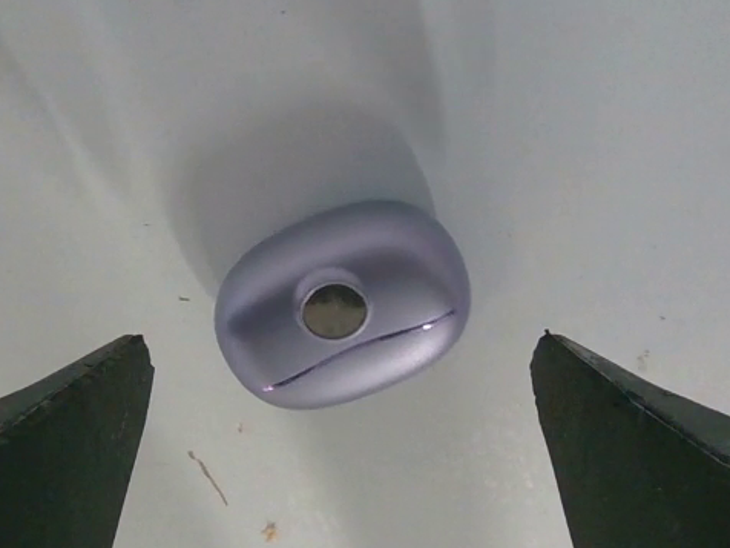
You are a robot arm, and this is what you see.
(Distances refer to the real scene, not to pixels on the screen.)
(1) How far off is the point at (562, 438) from the point at (646, 355)? Answer in a sentence.
Solution: The point at (646, 355) and the point at (562, 438) are 8.7 cm apart.
(2) Can you estimate how far the point at (371, 49) is from the point at (729, 29)? Answer in a sentence.
Solution: The 3D distance between the point at (729, 29) and the point at (371, 49) comes to 8.7 cm.
(3) Estimate the distance between the camera and the point at (371, 49). Tell me briefly.
Solution: The point at (371, 49) is at a depth of 15.1 cm.
(4) What is the depth value of the point at (729, 29)? Answer in a sentence.
Solution: From the lens, the point at (729, 29) is about 16.0 cm away.
(5) Tell me the distance from the viewpoint to the point at (623, 69). Answer in a sentence.
Solution: The camera is separated from the point at (623, 69) by 16.1 cm.
